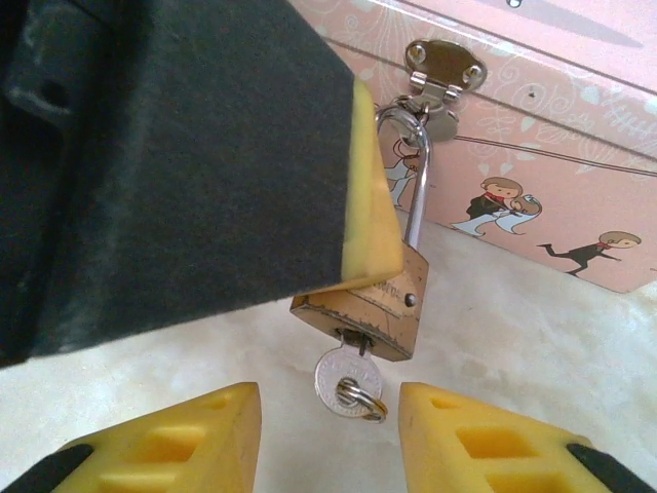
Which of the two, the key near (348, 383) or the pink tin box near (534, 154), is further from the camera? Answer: pink tin box
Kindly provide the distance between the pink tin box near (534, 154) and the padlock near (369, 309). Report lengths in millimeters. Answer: 84
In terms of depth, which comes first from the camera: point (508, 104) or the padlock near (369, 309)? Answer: padlock near (369, 309)
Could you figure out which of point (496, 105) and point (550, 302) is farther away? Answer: point (550, 302)
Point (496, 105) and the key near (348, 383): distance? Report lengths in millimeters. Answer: 89
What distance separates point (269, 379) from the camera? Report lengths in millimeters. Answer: 139
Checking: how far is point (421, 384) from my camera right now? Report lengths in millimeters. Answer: 88
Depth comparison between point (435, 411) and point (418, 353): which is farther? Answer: point (418, 353)
